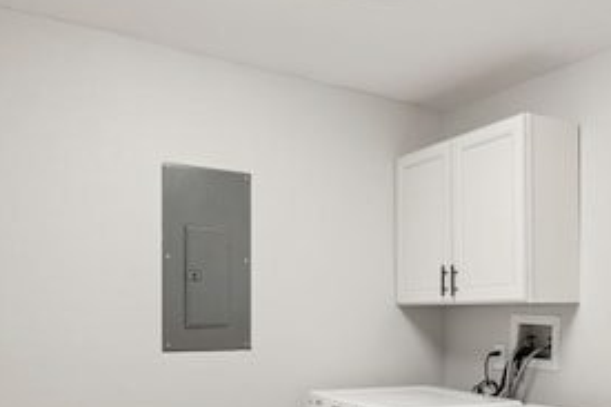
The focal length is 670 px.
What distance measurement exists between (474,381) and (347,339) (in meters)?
0.65

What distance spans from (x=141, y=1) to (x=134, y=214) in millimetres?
755

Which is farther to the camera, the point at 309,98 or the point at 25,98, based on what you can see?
the point at 309,98

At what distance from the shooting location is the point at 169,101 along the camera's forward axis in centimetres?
282

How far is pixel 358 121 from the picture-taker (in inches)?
128

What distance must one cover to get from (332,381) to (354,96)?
1330mm

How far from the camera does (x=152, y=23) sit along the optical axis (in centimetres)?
264

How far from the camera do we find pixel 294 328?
9.62ft

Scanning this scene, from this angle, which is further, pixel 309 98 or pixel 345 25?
pixel 309 98

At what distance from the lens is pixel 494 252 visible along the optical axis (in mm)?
2615

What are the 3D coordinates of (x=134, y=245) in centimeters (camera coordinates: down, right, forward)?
(18, -64, 267)

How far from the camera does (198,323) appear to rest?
273cm

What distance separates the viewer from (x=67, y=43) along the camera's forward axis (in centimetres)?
266

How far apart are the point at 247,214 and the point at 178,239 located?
0.32 metres

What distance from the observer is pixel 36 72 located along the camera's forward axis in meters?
2.60

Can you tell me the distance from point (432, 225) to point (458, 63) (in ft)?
2.28

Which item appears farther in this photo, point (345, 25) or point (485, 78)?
point (485, 78)

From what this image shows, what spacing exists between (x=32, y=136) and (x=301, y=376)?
140 cm

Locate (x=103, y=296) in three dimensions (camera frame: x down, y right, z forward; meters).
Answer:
(0.36, -0.74, 2.58)

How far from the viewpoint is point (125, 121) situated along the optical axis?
107 inches

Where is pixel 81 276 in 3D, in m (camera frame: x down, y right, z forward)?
(0.28, -0.81, 2.56)
